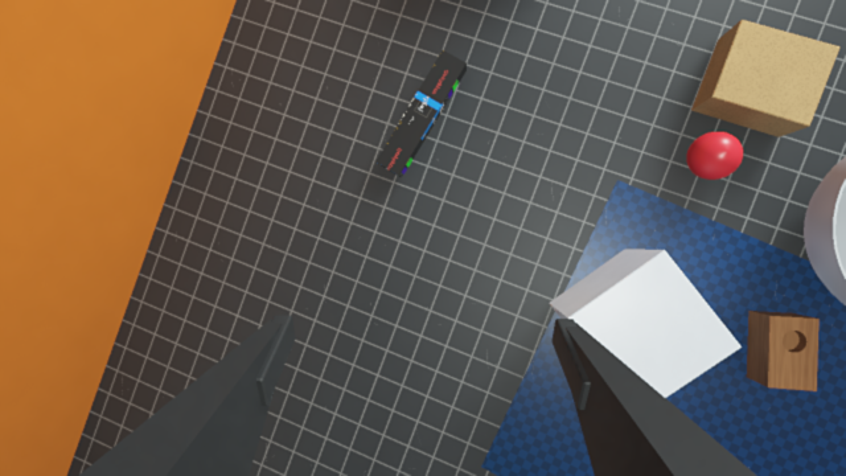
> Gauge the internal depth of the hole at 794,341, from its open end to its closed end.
9 millimeters
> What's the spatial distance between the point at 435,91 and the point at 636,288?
258 millimeters
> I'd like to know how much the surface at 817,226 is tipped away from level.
78 deg
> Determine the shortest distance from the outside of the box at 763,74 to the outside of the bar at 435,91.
220 millimeters
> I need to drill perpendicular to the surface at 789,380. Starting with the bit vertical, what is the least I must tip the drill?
0 deg
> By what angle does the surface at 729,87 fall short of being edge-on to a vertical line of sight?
90 deg
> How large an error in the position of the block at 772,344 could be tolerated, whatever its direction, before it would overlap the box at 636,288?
56 millimeters
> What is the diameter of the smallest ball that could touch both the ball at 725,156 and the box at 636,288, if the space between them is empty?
90 millimeters
